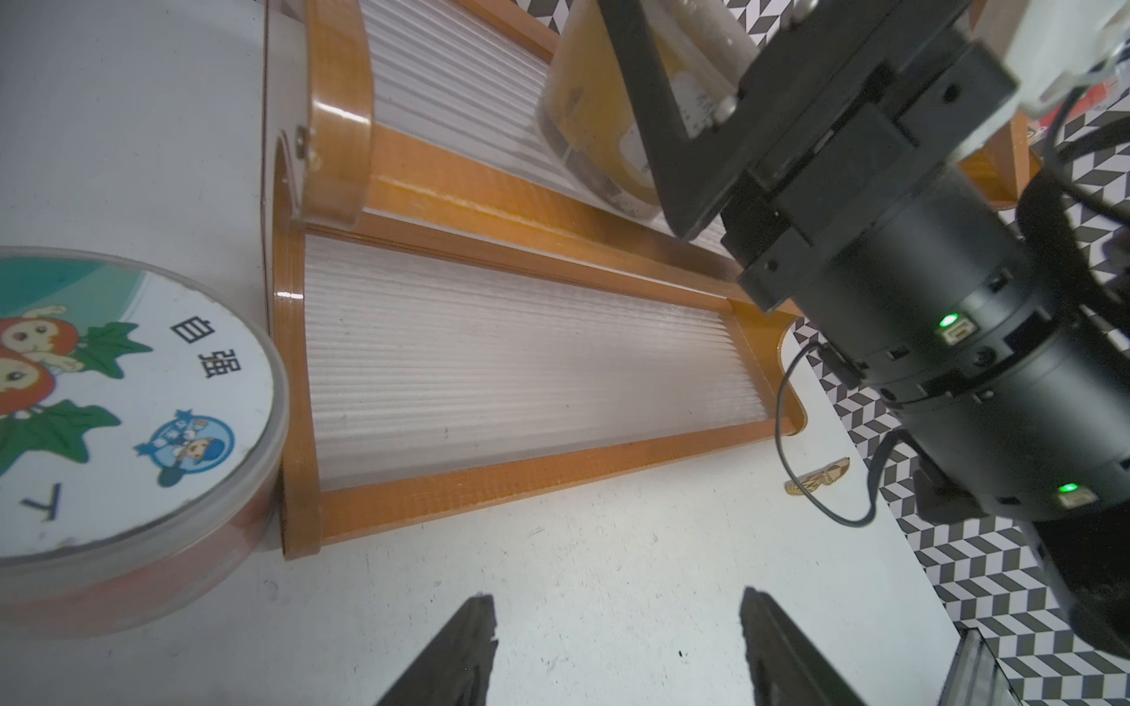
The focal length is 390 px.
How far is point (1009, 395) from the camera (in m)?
0.113
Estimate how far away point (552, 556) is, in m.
0.246
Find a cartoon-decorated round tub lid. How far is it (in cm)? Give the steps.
Pixel: (139, 390)
Endpoints: (136, 268), (136, 528)
Apparent size = 528 − 268 = 260 px
Physical size ≈ 7.1 cm
Depth = focal length × physical size ÷ apparent size = 390 × 7.1 ÷ 260 = 10.7 cm
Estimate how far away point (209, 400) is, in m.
0.114
